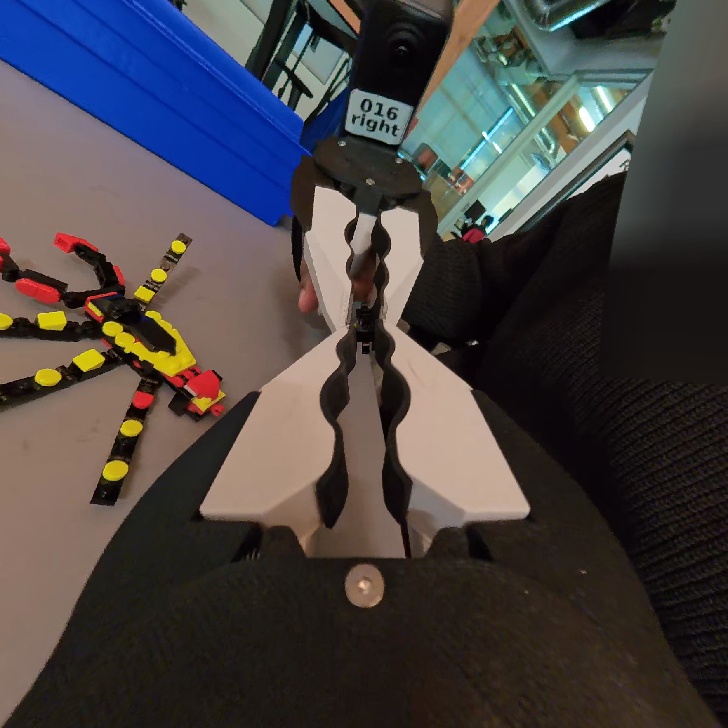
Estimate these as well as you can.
depth from camera for the spot at pixel (53,338)
(in cm)
Roughly 16.5 cm.
depth from camera for the spot at pixel (72,155)
(in cm)
Roughly 26.6 cm.
depth from camera for the spot at pixel (629,57)
(in cm)
Roughly 258.3 cm.
depth from camera for the spot at pixel (30,367)
(in cm)
Roughly 15.3 cm.
